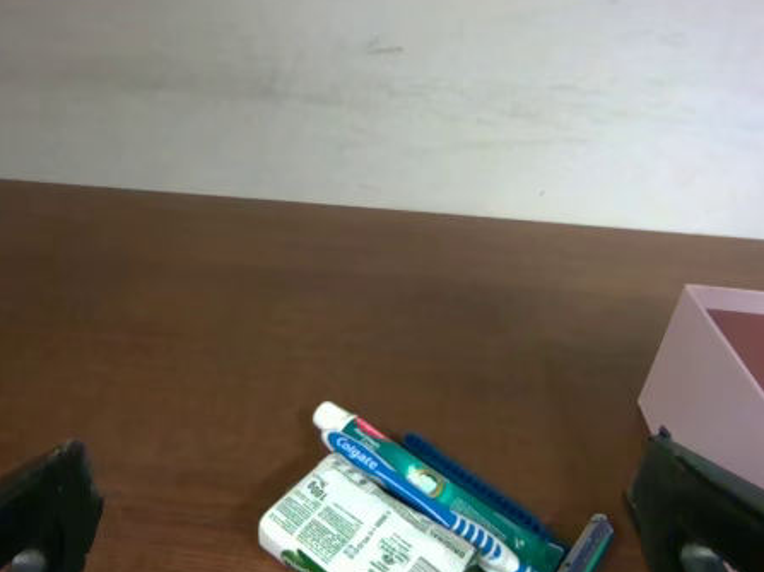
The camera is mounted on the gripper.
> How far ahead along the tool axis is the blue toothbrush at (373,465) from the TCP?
5.6 in
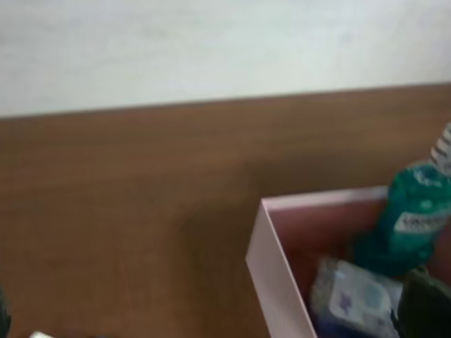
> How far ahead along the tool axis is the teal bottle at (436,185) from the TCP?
8.6 in
